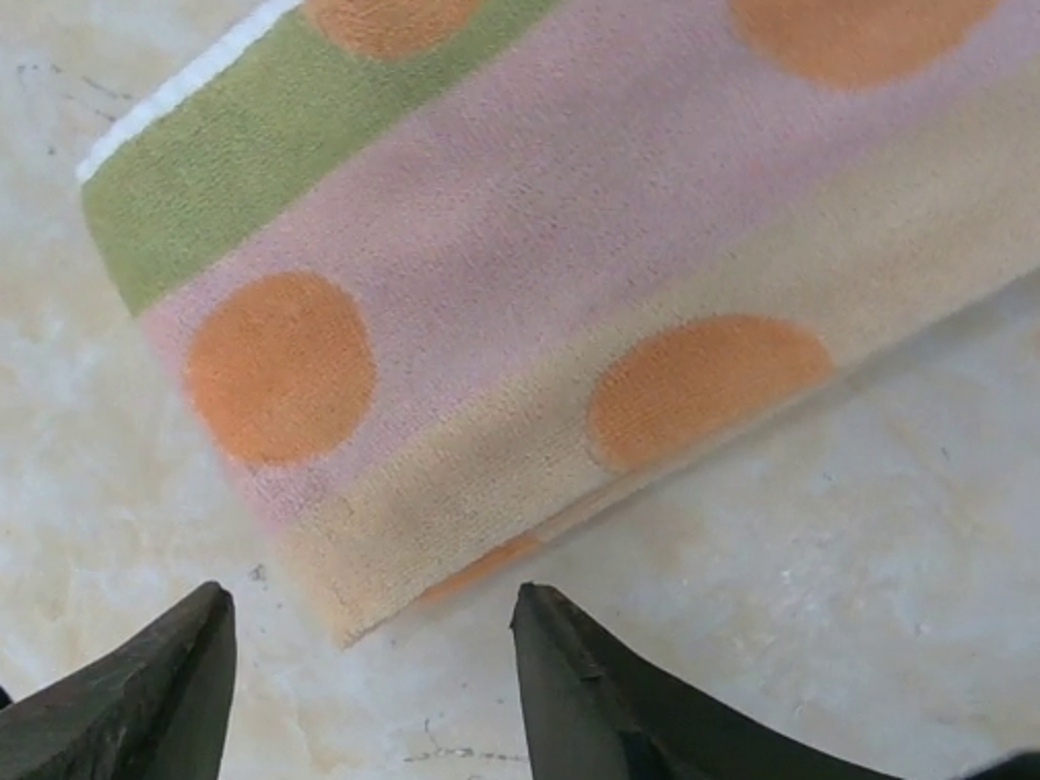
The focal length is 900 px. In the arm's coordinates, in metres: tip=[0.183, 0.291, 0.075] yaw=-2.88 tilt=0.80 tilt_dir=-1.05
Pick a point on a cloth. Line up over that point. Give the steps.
Cloth: at (514, 219)
Going straight down, the gripper lands at: (440, 550)
Gap right in the image ≈ 0.015 m
Gap up in the image ≈ 0.069 m
Image right, in the arm's axes = (cos(yaw), sin(yaw)) = (cos(-2.88), sin(-2.88)) = (-0.966, -0.259)
Image up, in the arm's axes = (-sin(yaw), cos(yaw)) = (0.259, -0.966)
Move = gap right × image right + gap up × image up = 0.015 × (-0.966, -0.259) + 0.069 × (0.259, -0.966) = (0.003, -0.071) m
Goal = tip + move = (0.183, 0.291) + (0.003, -0.071) = (0.186, 0.220) m
Distance to move = √(0.003² + (-0.071)²) = 0.071 m
Lined up to begin with (within 0.02 m)? 0.071 ≥ 0.02, so no
